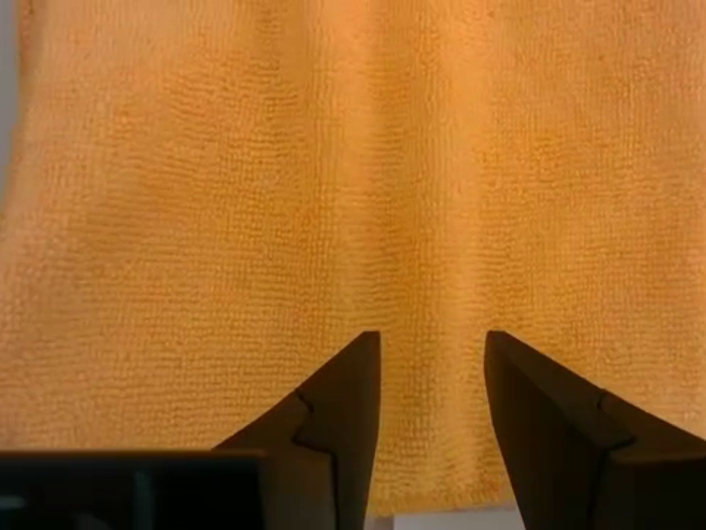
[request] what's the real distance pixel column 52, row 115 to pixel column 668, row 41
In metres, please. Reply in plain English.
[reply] The segment joining pixel column 52, row 115 and pixel column 668, row 41 has a length of 0.152 meters.
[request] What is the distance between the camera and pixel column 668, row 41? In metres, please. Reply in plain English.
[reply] The camera sees pixel column 668, row 41 at a depth of 0.117 meters.
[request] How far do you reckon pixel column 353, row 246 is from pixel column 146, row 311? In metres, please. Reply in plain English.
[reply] Pixel column 146, row 311 lies at a distance from pixel column 353, row 246 of about 0.049 meters.
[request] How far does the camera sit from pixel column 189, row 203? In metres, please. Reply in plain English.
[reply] In this image, the depth of pixel column 189, row 203 is roughly 0.117 meters.
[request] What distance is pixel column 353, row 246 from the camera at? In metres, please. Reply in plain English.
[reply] Relative to the camera, pixel column 353, row 246 sits at a depth of 0.116 meters.
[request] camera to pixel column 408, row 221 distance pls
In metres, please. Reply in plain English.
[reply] The z-distance from the camera to pixel column 408, row 221 is 0.116 meters.
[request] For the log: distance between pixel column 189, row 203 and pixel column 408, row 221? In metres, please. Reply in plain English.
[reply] In the real scene, pixel column 189, row 203 and pixel column 408, row 221 are separated by 0.052 meters, point to point.
